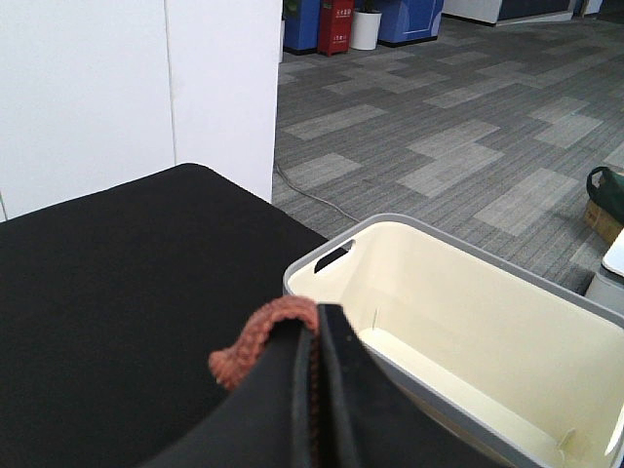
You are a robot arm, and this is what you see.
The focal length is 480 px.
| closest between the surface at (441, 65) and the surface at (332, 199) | the surface at (332, 199) |
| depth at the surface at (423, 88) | 4.3 meters |
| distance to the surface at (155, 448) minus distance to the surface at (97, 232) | -0.4 meters |
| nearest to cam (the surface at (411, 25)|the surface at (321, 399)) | the surface at (321, 399) |
